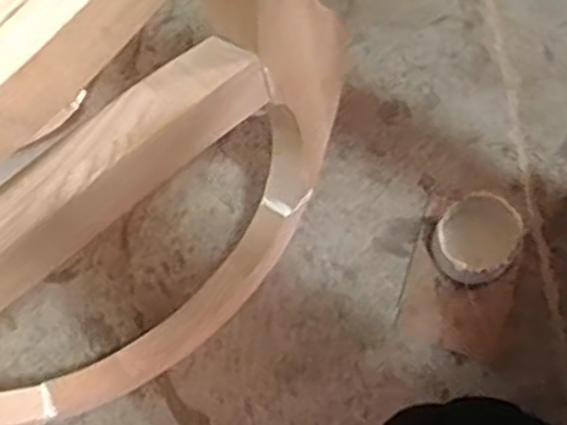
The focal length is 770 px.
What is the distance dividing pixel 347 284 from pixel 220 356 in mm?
153

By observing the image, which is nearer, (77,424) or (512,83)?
(77,424)

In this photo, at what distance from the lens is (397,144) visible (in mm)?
867

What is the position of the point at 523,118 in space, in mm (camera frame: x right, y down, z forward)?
(277, -109, 874)

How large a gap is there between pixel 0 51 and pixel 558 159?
0.735 meters

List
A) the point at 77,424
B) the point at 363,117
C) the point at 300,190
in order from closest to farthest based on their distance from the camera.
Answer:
1. the point at 300,190
2. the point at 77,424
3. the point at 363,117

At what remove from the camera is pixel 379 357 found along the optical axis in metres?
0.793

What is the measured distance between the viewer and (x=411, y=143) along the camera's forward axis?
0.866m

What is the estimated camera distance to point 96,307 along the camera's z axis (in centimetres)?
82.2

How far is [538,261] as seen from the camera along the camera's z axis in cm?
81.8

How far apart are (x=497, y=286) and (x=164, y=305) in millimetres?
354

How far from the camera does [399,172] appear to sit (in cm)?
84.9

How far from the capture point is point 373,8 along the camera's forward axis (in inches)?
36.24

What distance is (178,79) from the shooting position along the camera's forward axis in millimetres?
395

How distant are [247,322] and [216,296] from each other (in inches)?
2.76

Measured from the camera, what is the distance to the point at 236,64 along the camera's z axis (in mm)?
411

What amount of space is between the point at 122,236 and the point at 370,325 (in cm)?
28.5

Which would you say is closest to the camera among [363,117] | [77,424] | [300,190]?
[300,190]

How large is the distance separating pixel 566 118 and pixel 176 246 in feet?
1.534

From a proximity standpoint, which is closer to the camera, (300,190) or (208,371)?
(300,190)

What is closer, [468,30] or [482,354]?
[482,354]

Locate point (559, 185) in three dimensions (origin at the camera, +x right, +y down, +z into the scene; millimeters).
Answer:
(306, -30, 841)

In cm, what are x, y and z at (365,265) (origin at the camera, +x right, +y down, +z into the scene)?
(8.8, 5.7, 82.1)
